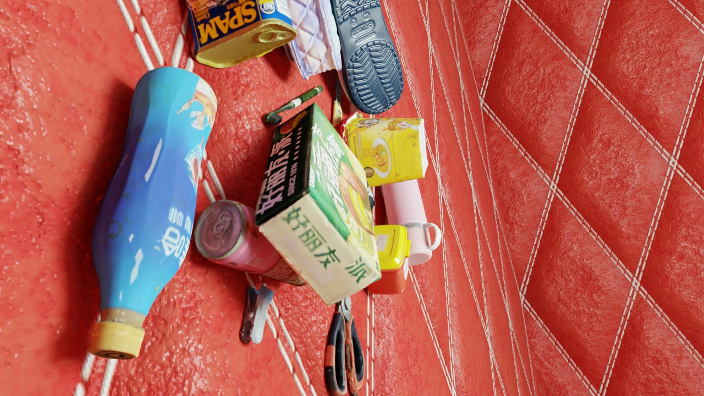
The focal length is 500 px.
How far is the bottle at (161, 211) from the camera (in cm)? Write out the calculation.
Edges: (185, 69), (112, 359)
Actual size across the view ≈ 21.8 cm
Apparent size = √((185 − 112)² + (359 − 69)²) = 299 px
Distance from the camera = focal length × actual size / apparent size = 500 × 21.8 / 299 = 36.5 cm
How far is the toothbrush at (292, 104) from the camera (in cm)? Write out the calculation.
Edges: (264, 122), (323, 89)
Actual size across the view ≈ 9.0 cm
Apparent size = √((323 − 264)² + (122 − 89)²) = 68 px
Distance from the camera = focal length × actual size / apparent size = 500 × 9.0 / 68 = 66.2 cm
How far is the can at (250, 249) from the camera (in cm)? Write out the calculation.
Edges: (198, 251), (304, 281)
Actual size across the view ≈ 10.9 cm
Apparent size = √((304 − 198)² + (281 − 251)²) = 110 px
Distance from the camera = focal length × actual size / apparent size = 500 × 10.9 / 110 = 49.5 cm
